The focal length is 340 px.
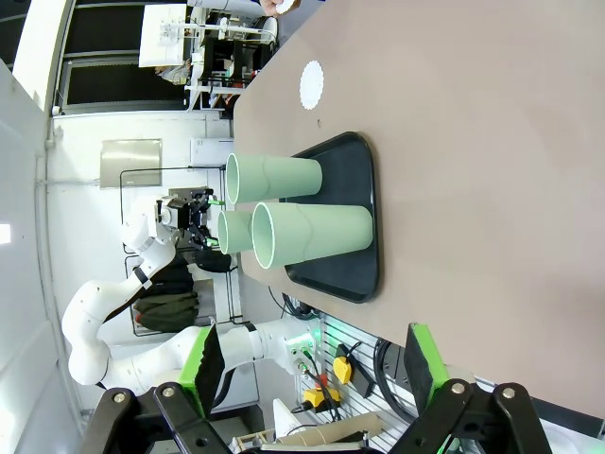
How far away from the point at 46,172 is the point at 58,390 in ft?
8.510

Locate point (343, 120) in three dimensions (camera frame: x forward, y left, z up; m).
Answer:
(0.533, -0.065, 0.189)

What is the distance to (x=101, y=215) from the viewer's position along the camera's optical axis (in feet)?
11.818

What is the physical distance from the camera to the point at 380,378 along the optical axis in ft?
2.309

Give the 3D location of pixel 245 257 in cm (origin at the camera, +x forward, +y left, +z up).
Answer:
(110.4, 19.1, -7.0)

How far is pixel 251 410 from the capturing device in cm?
464.5

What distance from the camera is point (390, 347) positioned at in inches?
26.53

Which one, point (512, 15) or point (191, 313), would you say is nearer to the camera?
point (512, 15)

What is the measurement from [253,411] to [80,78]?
5272 mm

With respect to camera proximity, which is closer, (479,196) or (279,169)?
(479,196)

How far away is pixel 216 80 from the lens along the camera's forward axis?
9.490ft

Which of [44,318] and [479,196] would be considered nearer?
[479,196]

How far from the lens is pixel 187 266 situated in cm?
384.3

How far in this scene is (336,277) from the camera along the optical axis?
23.31 inches

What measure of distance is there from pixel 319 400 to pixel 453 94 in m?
0.829

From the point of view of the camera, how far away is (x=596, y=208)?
205 mm

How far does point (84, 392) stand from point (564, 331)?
16.432ft
